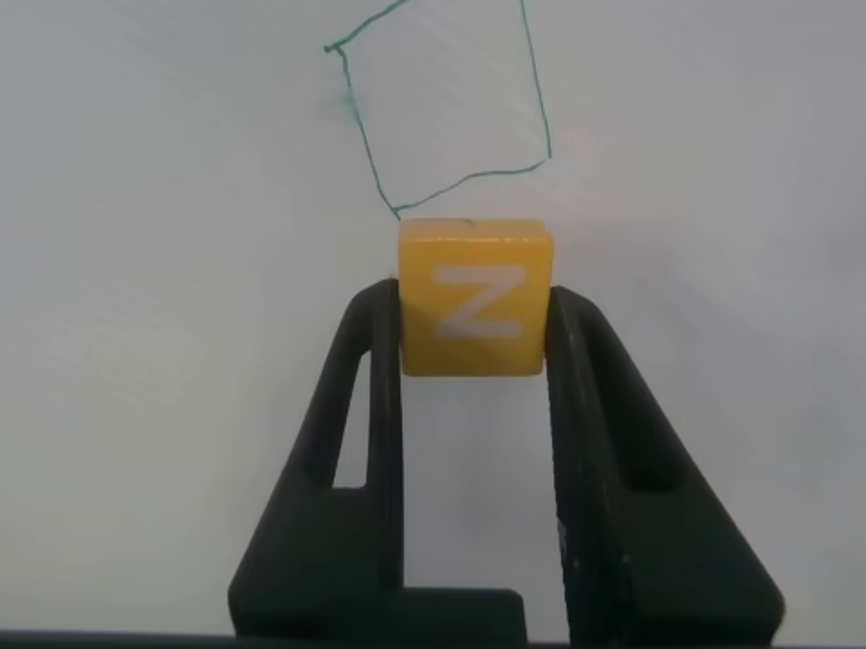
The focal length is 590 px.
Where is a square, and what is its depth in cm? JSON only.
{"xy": [448, 107], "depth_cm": 15.2}
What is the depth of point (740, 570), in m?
0.07
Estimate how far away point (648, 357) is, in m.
0.18
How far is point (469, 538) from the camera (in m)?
0.20
